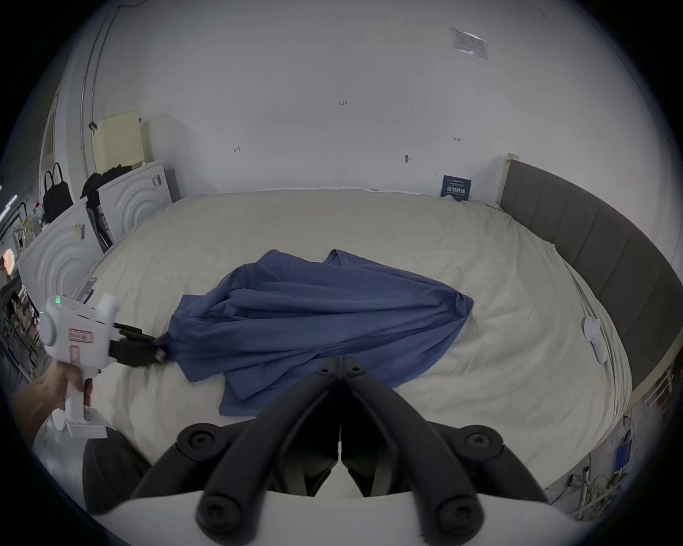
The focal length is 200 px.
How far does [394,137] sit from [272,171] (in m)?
0.706

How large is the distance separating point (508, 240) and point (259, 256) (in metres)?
0.796

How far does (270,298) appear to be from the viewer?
303mm

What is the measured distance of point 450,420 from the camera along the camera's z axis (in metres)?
0.194

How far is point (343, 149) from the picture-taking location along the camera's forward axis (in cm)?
93.8

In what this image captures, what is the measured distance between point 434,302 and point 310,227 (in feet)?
1.366

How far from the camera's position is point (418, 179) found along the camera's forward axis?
3.241 ft

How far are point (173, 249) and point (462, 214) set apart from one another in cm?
109.2

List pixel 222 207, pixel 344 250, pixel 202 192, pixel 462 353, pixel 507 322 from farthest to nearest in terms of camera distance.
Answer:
pixel 202 192, pixel 222 207, pixel 344 250, pixel 507 322, pixel 462 353

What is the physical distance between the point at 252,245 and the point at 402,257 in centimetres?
39.2

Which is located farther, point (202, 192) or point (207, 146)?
point (202, 192)

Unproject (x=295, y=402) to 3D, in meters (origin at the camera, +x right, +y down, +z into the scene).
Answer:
(-0.018, 0.050, 0.066)

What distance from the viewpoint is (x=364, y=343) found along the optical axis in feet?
0.888

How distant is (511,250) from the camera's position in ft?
1.621

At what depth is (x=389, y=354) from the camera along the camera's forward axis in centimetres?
25.8

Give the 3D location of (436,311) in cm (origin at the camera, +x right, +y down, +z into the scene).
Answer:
(15.6, 6.3, 30.4)

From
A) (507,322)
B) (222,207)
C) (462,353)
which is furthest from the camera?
(222,207)

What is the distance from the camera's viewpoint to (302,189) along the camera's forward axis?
945 mm

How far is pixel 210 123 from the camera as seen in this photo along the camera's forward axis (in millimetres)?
852

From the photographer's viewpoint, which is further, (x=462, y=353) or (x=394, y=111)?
(x=394, y=111)

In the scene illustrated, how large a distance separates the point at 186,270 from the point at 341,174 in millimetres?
900

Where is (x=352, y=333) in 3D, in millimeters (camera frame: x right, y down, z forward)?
(16, 83, 273)

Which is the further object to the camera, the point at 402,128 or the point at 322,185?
the point at 322,185
